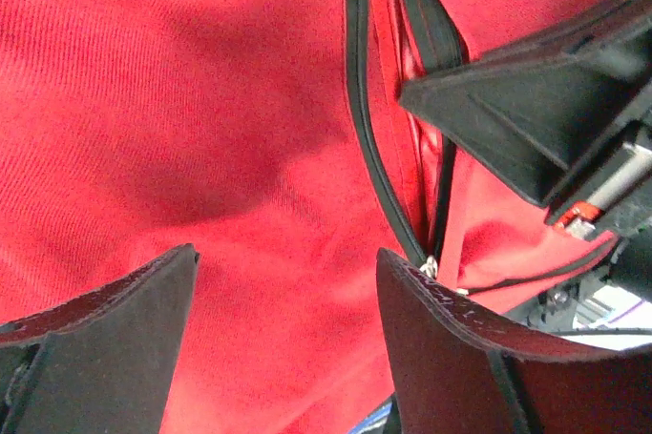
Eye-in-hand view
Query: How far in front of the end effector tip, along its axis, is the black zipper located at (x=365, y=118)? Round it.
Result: 7 cm
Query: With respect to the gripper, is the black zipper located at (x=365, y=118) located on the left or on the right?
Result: Right
